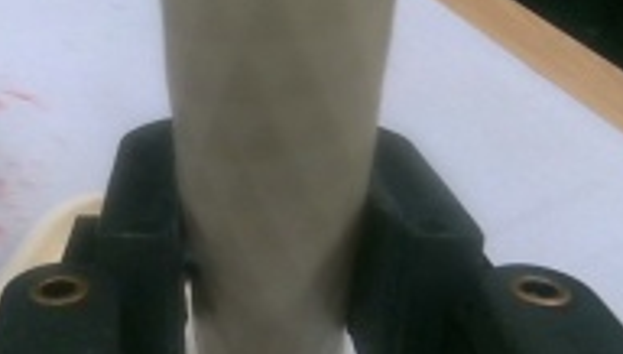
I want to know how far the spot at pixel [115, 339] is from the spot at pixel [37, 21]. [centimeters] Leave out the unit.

31.8

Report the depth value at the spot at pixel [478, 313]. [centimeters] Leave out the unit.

7.7

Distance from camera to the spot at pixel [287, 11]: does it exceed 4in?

no

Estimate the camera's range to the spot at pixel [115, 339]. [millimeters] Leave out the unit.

64

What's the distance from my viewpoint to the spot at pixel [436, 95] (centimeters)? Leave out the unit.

38.0

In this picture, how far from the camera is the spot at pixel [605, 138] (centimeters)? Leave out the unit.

38.8

